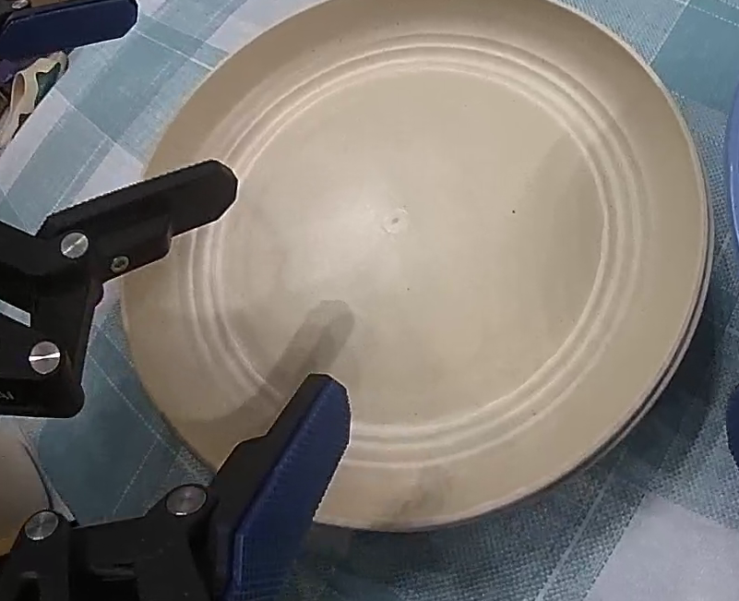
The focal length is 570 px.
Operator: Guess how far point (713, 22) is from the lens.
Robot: Around 0.208 metres.
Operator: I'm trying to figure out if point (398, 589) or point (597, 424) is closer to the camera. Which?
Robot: Point (597, 424).
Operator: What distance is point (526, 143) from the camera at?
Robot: Around 0.202 metres.
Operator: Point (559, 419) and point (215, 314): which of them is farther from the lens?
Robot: Point (215, 314).
